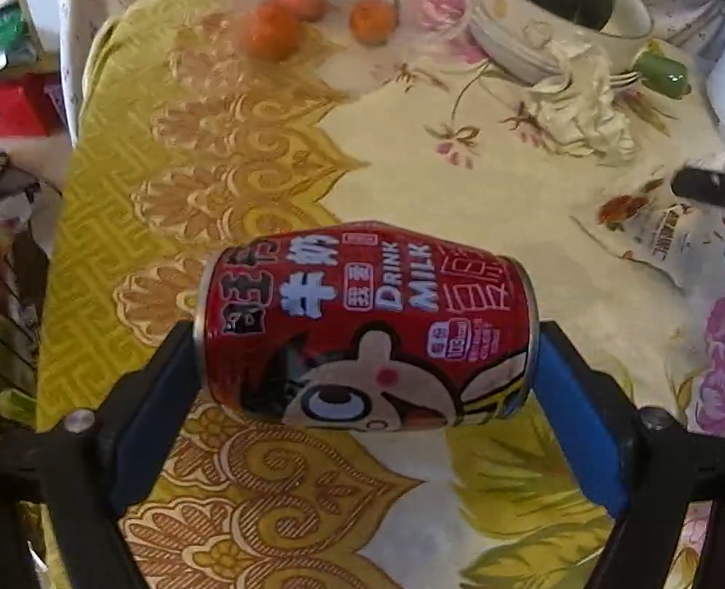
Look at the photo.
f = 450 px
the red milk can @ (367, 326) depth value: 0.106 m
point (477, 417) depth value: 0.117 m
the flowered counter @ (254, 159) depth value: 0.243 m
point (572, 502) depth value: 0.181 m
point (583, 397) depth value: 0.087 m
